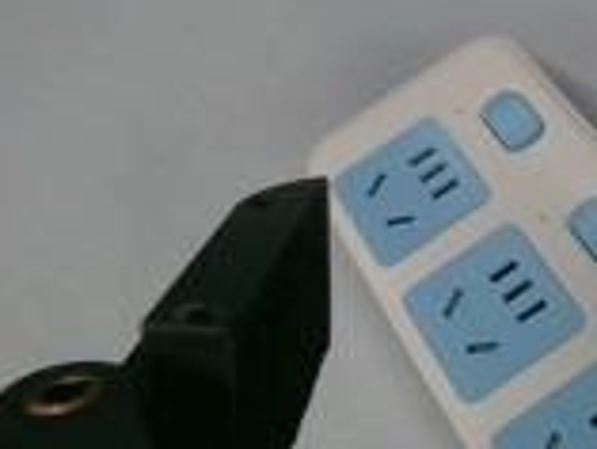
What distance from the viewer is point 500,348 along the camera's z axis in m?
0.189

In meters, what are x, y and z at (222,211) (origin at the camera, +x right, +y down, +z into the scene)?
(-0.023, -0.005, 0.280)

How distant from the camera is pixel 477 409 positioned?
0.608ft

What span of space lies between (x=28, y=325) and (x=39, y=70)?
11.3 cm

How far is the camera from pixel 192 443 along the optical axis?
0.076 m

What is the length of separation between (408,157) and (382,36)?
0.077 metres

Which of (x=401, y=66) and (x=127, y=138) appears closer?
(x=401, y=66)

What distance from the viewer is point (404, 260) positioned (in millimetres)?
210

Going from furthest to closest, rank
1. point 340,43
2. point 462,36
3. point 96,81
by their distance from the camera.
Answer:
point 96,81 > point 340,43 > point 462,36

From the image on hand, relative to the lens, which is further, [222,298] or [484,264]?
[484,264]

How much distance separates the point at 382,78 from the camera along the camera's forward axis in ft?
0.905

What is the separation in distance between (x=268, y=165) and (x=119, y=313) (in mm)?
66

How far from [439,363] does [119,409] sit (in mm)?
134

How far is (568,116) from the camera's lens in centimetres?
20.7

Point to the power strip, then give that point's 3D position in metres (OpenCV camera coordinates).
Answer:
[572,348], at (0.062, 0.028, 0.182)

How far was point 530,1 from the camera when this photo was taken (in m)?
0.263

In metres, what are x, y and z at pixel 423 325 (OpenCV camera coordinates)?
(0.031, 0.024, 0.200)

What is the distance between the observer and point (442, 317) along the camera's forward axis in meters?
0.198
